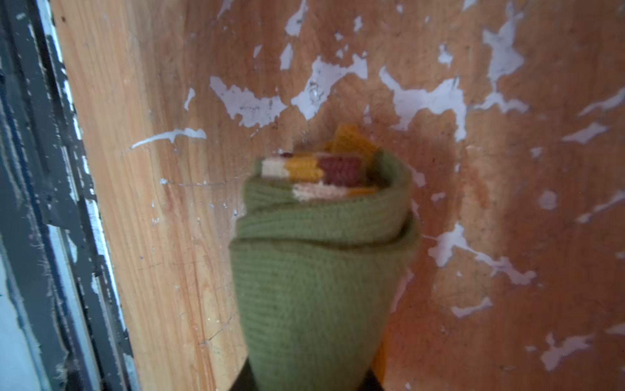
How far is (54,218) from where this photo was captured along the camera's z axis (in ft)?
0.525

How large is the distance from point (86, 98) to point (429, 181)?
0.184m

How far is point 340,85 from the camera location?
0.088m

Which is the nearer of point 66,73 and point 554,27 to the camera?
point 554,27

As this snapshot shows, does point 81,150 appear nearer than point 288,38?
No

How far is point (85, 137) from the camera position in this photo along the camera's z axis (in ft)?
0.431

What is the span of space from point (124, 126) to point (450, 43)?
158 millimetres

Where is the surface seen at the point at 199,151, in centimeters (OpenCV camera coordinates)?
(-5.4, -1.8, 11.1)

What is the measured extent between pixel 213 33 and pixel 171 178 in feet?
0.231

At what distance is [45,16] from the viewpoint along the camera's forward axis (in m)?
0.126

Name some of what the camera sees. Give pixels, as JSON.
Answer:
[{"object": "rolled olive green sock", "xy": [321, 270]}]

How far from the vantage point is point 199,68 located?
10.3 centimetres

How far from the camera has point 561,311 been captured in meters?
0.081

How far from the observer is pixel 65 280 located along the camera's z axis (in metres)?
0.170

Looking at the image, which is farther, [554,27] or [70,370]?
[70,370]

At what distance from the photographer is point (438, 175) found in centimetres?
8.4

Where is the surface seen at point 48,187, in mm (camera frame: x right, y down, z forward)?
(-182, -1, 155)

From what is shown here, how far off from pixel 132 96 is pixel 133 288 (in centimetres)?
11.3
